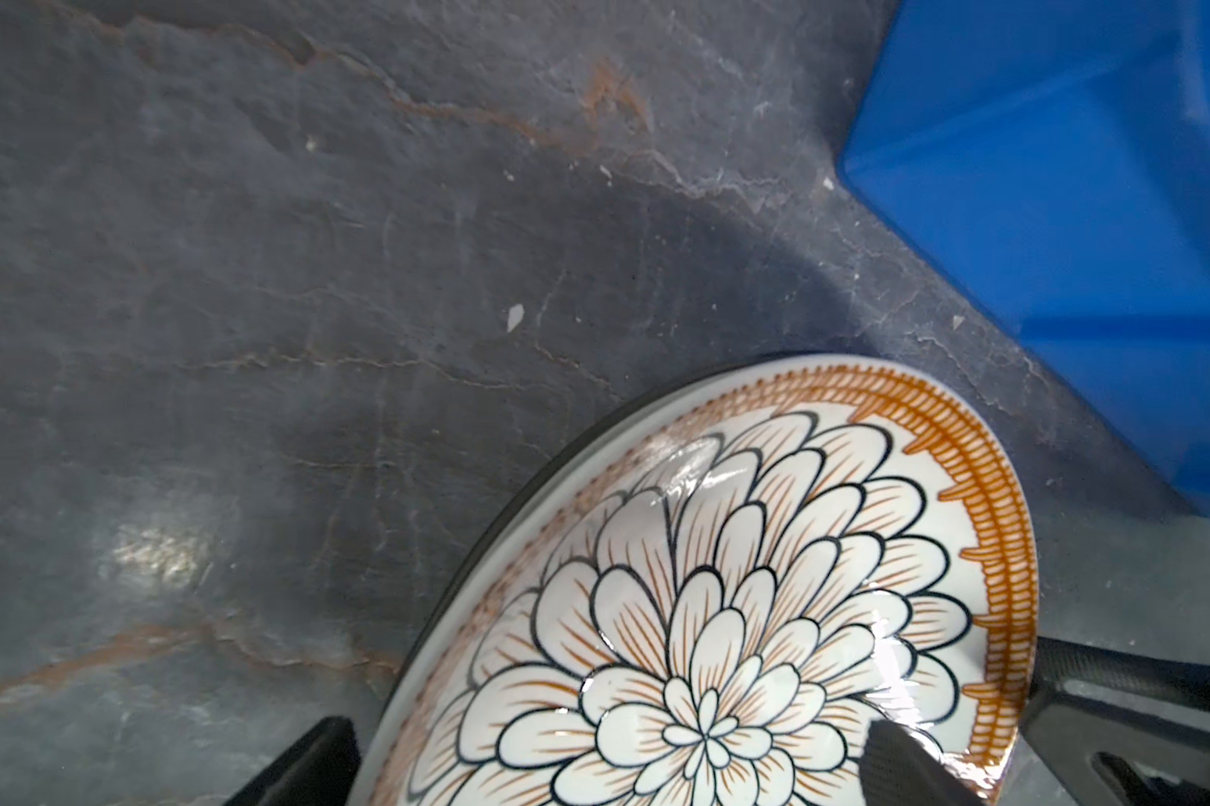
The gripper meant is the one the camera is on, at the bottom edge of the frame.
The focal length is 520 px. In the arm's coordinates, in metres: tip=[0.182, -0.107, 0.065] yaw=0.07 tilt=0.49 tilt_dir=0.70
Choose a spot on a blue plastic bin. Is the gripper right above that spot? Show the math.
Blue plastic bin: at (1100, 154)
Spot straight below the gripper: (548, 663)
Error right in the image ≈ 0.109 m
Error up in the image ≈ 0.104 m
Image right, in the arm's axes = (cos(yaw), sin(yaw)) = (cos(0.07), sin(0.07)) = (0.998, 0.070)
Image up, in the arm's axes = (-sin(yaw), cos(yaw)) = (-0.070, 0.998)
Move = error right * image right + error up * image up = 0.109 * (0.998, 0.070) + 0.104 * (-0.070, 0.998) = (0.102, 0.111) m
Target = tip + move = (0.182, -0.107) + (0.102, 0.111) = (0.284, 0.004) m
Length of the move = sqrt(0.102^2 + 0.111^2) = 0.151 m
Lined up (within 0.02 m)? 0.151 >= 0.02, so no
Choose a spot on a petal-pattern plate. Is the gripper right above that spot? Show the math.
Petal-pattern plate: at (761, 578)
Spot straight below the gripper: (548, 663)
Error right in the image ≈ 0.066 m
Error up in the image ≈ 0.005 m
Image right, in the arm's axes = (cos(yaw), sin(yaw)) = (cos(0.07), sin(0.07)) = (0.998, 0.070)
Image up, in the arm's axes = (-sin(yaw), cos(yaw)) = (-0.070, 0.998)
Move = error right * image right + error up * image up = 0.066 * (0.998, 0.070) + 0.005 * (-0.070, 0.998) = (0.066, 0.010) m
Target = tip + move = (0.182, -0.107) + (0.066, 0.010) = (0.248, -0.097) m
Length of the move = sqrt(0.066^2 + 0.010^2) = 0.067 m
Lined up (within 0.02 m)? 0.067 >= 0.02, so no
